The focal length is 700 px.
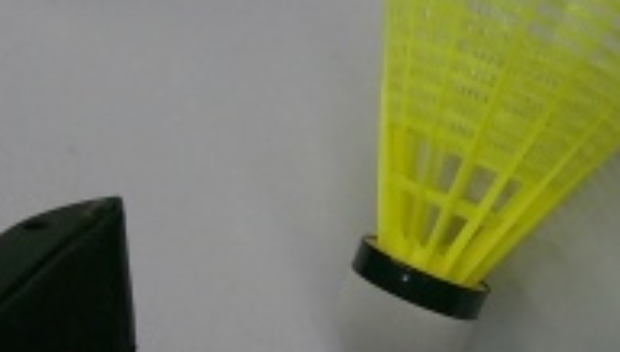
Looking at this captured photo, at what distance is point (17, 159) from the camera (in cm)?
19.2

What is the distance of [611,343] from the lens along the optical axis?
13.1 centimetres

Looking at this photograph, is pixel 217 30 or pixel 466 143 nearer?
pixel 466 143

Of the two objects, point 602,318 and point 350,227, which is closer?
point 602,318

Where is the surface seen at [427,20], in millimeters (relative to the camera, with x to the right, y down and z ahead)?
(20, -26, 117)

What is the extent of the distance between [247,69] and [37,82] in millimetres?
60

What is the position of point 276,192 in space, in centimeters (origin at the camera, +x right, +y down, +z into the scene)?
(-0.7, 0.4, 16.6)

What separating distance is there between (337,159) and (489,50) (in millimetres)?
59

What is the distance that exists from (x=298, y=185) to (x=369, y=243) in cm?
4.0

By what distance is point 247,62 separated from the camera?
0.182m

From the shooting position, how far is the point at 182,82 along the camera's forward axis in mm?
186

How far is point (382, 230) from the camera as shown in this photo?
5.09 inches

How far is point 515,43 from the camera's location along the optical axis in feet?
0.360

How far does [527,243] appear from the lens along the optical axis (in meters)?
0.144

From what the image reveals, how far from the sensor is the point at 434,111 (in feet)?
0.388

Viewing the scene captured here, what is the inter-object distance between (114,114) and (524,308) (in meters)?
0.114

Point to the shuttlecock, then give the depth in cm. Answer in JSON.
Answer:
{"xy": [495, 153], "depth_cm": 11.6}

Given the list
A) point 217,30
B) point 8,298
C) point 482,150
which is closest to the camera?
point 8,298
